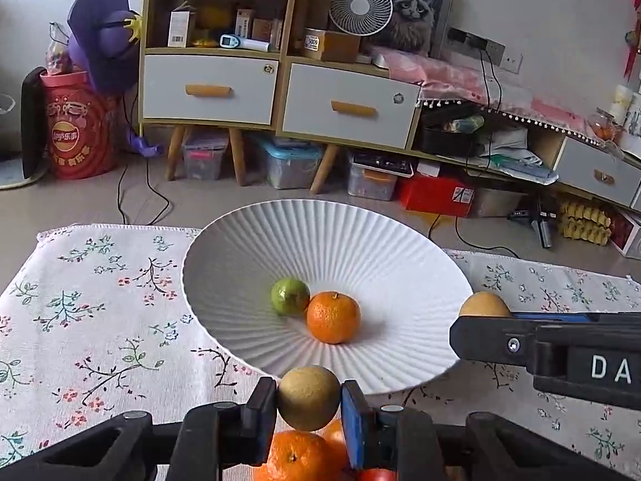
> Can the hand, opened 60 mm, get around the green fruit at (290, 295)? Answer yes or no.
yes
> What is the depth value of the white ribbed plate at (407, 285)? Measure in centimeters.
around 31.9 cm
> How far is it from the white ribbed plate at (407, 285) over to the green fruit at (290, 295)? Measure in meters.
around 0.101 m
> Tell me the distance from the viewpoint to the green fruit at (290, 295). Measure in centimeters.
around 27.4 cm
